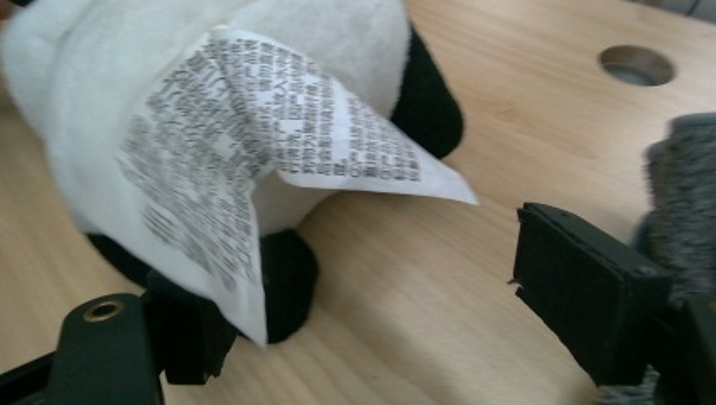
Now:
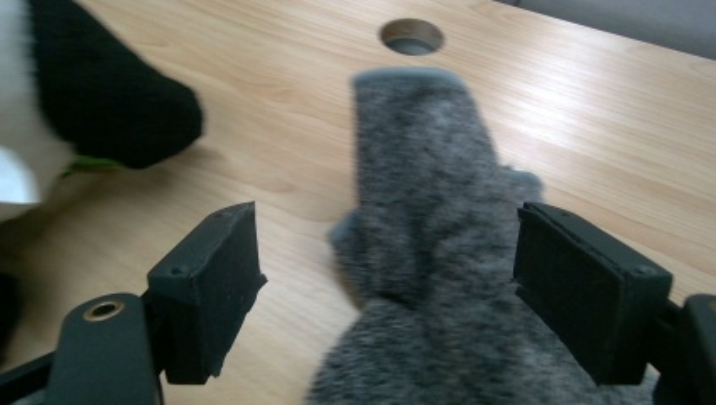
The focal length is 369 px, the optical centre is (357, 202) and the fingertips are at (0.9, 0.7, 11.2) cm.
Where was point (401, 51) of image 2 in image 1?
[622, 79]
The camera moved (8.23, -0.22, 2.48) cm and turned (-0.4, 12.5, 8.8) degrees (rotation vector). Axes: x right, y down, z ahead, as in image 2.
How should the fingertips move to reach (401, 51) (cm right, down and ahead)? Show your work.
Same point in image 1: (622, 79)
Lens distortion: small
With the camera's turn undone = (622, 79) rotated by (0.4, -12.5, -8.8) degrees = (497, 61)
Shift in x = 497 - 401 = 96 px
Pixels from centre = 497 - 357 = 140 px
Depth = (focal length * move right - pixels from centre * move ahead) / shift = (369 * 8.23 - 140 * 2.48) / 96 = (3036.87 - 347.2) / 96 = 2689.67 / 96 = 28.0 cm
Right of the camera = (x - centre x) * depth / focal length = (401 - 357) * 28.0 / 369 = 3.3 cm
Down from the camera = (y - centre y) * depth / focal length = (51 - 202) * 28.0 / 369 = -11.5 cm
Offset = (right, down, depth) - fingertips = (3.3, -11.5, 28.0) - (0.9, 0.7, 11.2) = (2.4, -12.2, 16.8) cm
Between the fingers? no
